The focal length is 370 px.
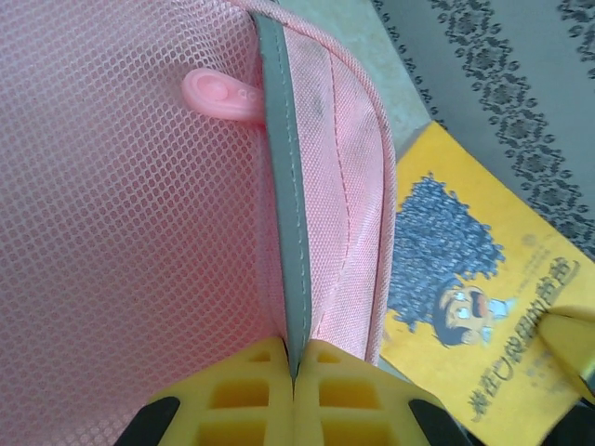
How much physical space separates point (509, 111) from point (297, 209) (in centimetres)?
59.5

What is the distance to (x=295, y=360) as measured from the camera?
0.079 m

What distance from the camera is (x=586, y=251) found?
565 millimetres

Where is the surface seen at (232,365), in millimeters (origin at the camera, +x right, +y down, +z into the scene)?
(-12, 29, 77)

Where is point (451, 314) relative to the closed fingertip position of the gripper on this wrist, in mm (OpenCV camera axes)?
(108, 26, 154)

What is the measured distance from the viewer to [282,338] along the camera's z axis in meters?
0.092

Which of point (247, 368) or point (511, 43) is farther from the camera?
point (511, 43)

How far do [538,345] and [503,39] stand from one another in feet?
1.518

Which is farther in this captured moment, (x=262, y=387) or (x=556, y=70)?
(x=556, y=70)

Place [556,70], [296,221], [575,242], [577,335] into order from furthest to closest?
[575,242], [556,70], [577,335], [296,221]

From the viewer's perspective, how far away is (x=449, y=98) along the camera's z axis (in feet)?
1.994

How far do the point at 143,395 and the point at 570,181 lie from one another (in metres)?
0.644

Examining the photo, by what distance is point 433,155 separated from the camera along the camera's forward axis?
0.819 ft

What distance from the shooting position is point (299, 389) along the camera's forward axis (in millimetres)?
67

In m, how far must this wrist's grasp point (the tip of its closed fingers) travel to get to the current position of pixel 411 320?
0.173

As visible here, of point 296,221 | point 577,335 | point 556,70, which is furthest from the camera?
point 556,70

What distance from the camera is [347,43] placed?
0.482 metres

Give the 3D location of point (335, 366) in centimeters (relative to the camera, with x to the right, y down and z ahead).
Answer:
(0.9, 2.9, 7.6)

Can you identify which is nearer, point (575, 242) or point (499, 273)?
point (499, 273)

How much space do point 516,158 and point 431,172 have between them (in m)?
0.425

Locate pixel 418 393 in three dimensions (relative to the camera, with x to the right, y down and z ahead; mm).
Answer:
(23, 30, 66)

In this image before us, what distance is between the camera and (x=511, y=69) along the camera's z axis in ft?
1.741

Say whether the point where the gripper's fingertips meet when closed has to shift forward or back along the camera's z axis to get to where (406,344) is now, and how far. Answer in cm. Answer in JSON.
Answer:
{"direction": "forward", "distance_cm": 14.9}

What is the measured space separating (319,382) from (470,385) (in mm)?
229

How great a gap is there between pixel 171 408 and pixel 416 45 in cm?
67.8

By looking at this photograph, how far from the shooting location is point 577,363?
23.3cm

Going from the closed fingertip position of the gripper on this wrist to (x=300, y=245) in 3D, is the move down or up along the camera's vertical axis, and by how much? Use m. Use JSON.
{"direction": "up", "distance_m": 0.029}
